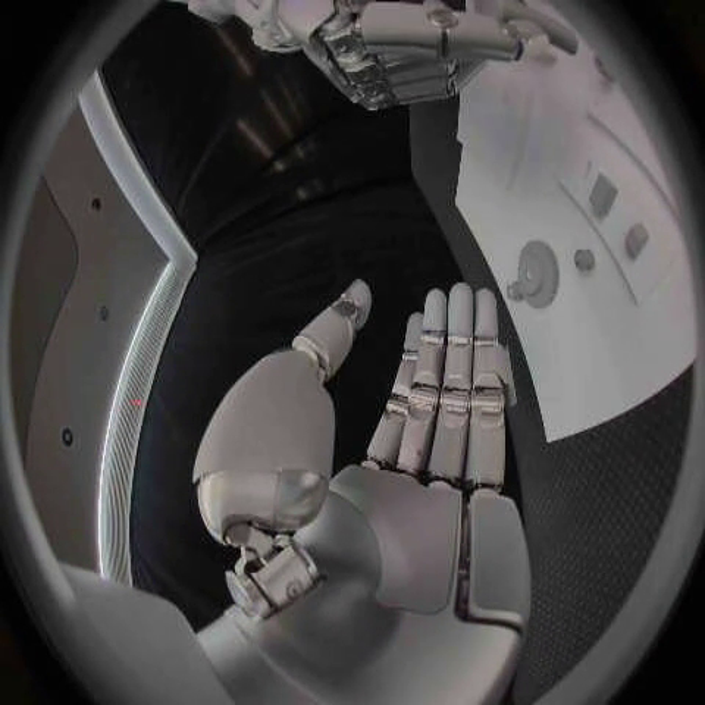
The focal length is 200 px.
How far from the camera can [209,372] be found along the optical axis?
1.245m

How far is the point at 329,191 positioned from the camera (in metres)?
1.386

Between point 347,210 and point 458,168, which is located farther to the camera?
point 347,210

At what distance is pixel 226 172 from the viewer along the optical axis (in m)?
1.114

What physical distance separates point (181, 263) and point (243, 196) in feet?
4.178

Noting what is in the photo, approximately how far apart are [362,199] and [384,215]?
275mm

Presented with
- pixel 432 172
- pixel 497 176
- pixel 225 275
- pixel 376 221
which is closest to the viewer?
pixel 497 176

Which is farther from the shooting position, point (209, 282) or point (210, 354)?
point (209, 282)

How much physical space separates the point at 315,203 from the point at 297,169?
32.4cm

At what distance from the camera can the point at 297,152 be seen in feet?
3.489

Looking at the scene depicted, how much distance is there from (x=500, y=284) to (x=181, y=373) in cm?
208.5

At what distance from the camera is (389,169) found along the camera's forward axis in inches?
45.96

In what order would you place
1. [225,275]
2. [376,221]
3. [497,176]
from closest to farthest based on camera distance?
1. [497,176]
2. [376,221]
3. [225,275]

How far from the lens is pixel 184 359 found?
4.690ft

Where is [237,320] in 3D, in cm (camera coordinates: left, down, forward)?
(86.3, -19.9, 131.9)

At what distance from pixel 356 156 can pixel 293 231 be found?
68.9 centimetres

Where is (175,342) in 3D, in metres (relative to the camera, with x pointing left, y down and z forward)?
(1.854, -0.099, 1.588)

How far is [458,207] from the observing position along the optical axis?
0.971 feet

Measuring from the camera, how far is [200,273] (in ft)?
6.135

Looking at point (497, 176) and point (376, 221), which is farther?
point (376, 221)

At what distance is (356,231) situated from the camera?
124.7 centimetres

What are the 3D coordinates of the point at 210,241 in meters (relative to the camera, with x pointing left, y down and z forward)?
(1.670, -1.048, 1.837)

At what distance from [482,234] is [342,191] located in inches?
57.42
